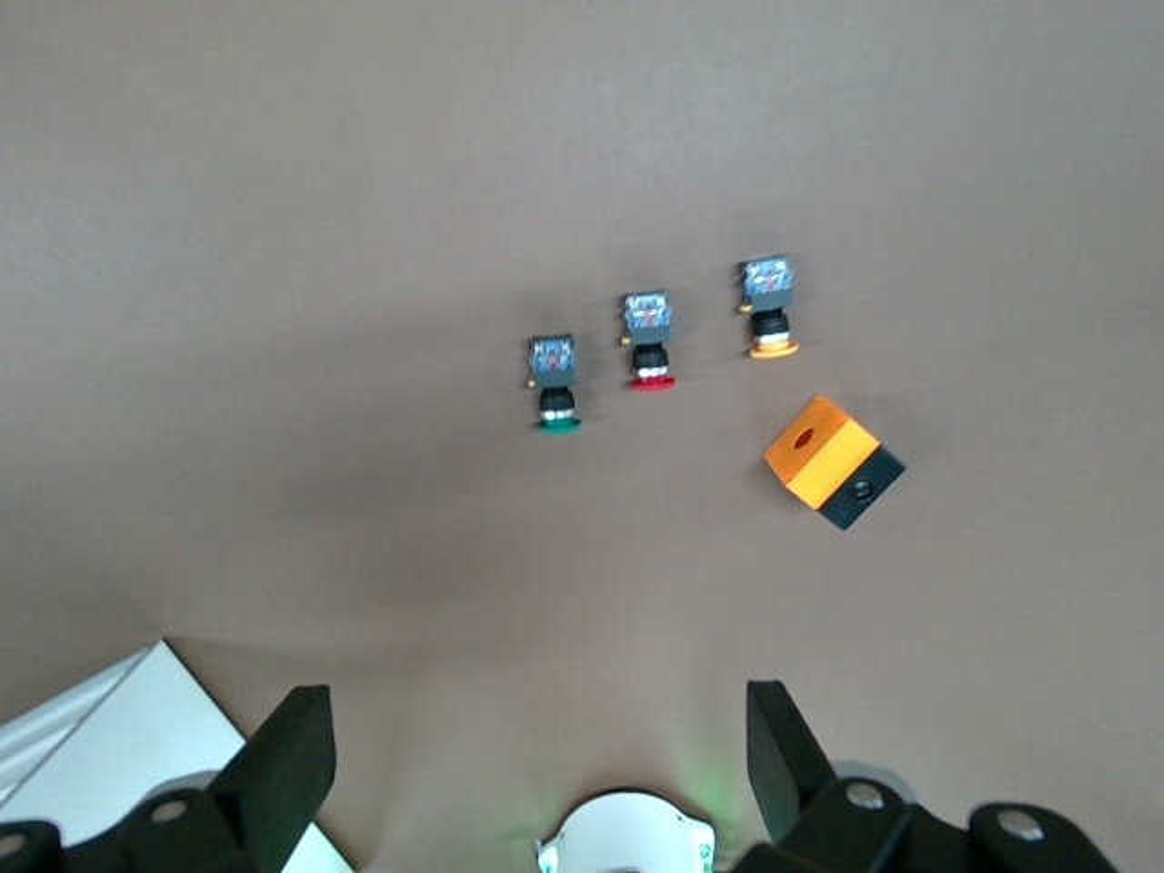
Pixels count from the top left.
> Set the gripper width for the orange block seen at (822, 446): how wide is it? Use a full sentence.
Measured across, the orange block seen at (822, 446) comes to 6.9 cm.
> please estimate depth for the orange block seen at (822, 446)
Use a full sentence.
The distance between the lens and the orange block seen at (822, 446) is 53.8 cm.
